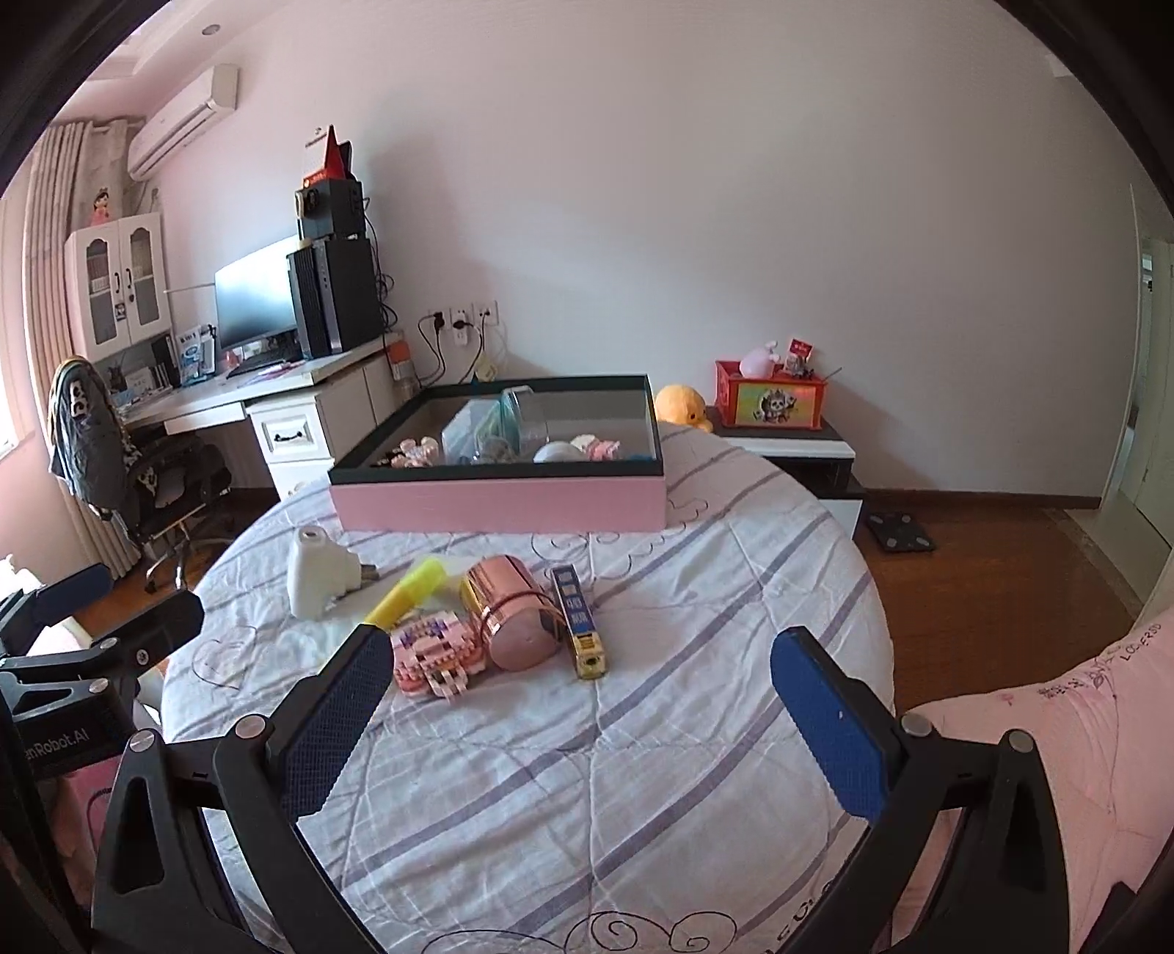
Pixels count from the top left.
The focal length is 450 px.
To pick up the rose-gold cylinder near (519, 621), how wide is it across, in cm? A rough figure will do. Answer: The rose-gold cylinder near (519, 621): about 4 centimeters.
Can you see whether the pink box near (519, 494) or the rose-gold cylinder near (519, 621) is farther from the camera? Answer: the pink box
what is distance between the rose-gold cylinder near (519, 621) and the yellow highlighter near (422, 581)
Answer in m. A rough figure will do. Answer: Around 0.07 meters.
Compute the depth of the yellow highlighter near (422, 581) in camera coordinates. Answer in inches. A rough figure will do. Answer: I'd estimate 10 inches.
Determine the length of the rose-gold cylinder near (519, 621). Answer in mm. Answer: Somewhere around 65 millimeters.
